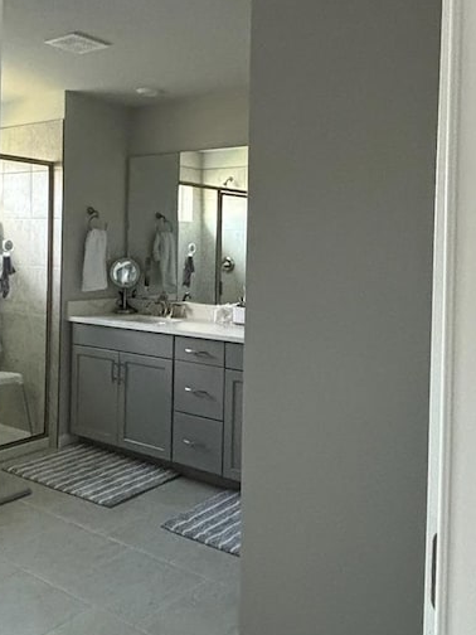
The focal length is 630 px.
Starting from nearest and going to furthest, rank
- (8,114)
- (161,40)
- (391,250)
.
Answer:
(391,250) → (161,40) → (8,114)

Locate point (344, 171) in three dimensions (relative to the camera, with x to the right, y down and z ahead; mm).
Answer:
(302, -415, 1756)

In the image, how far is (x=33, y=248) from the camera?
4.42 m

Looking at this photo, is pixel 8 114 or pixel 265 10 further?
pixel 8 114

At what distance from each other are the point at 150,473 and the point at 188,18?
2626 millimetres

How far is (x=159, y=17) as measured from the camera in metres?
2.66

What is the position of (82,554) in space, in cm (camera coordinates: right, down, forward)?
(-70, 105, 290)

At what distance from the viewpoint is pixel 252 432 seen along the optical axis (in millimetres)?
2010

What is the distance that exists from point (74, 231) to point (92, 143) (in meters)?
0.65

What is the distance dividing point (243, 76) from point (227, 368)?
5.59ft

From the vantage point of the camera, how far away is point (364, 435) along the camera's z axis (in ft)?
5.87

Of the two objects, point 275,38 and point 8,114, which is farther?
point 8,114

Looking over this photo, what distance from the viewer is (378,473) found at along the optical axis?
178cm

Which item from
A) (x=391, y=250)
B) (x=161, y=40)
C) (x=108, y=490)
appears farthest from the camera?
(x=108, y=490)

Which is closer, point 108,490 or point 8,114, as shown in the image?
point 108,490

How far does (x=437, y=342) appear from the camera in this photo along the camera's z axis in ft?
1.85

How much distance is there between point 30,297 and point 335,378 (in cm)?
319

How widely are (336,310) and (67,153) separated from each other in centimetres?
300

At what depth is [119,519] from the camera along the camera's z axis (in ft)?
10.8

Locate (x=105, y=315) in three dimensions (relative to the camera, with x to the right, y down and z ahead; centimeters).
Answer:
(-96, -2, 454)

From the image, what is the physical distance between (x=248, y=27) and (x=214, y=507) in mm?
2463

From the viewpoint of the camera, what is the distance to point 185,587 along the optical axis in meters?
2.67

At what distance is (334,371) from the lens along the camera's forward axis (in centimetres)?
182
